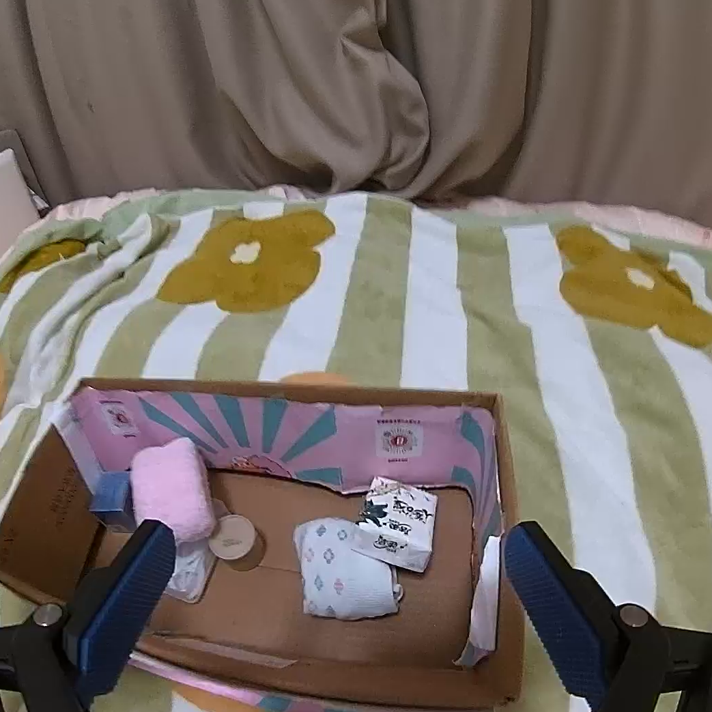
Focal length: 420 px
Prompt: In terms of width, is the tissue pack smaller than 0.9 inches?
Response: nope

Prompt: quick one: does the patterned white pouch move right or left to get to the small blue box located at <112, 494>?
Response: left

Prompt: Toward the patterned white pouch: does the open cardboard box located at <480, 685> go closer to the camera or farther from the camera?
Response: farther

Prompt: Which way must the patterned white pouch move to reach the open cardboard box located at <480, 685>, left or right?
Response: right

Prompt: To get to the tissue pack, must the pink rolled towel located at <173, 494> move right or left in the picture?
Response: right

